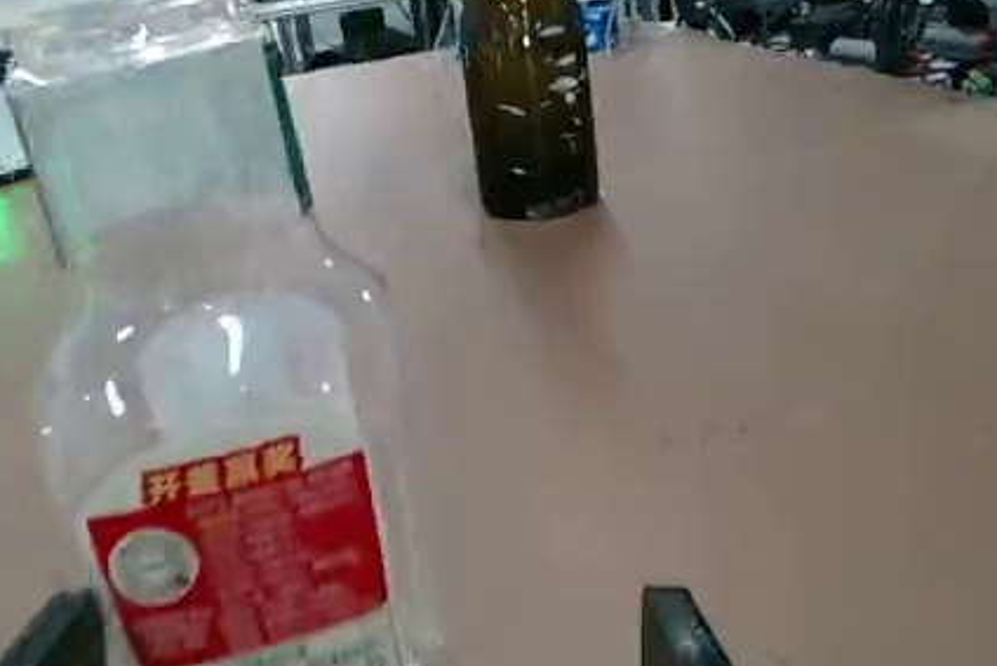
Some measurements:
[request] Which way is the drink seen at (222,431) from the fingertips, left or right, and how far, in meters?
[reply] 0.022 m left, approximately.
[request] Please report the up or down distance, in the wrist camera image, between the gripper's pointing line and the drink seen at (222,431). I need it in meters.
[reply] Should be 0.034 m up.
